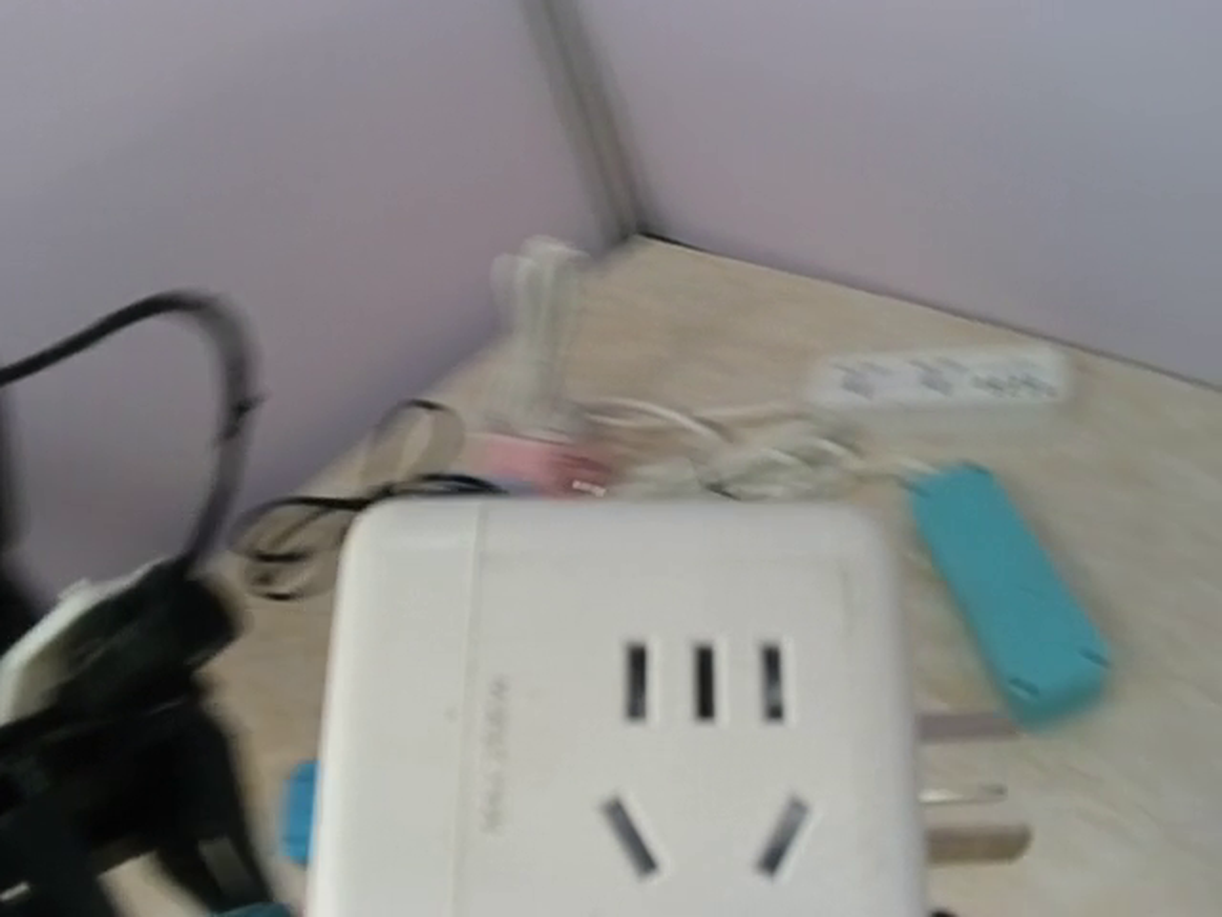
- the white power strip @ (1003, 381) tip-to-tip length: 0.164 m
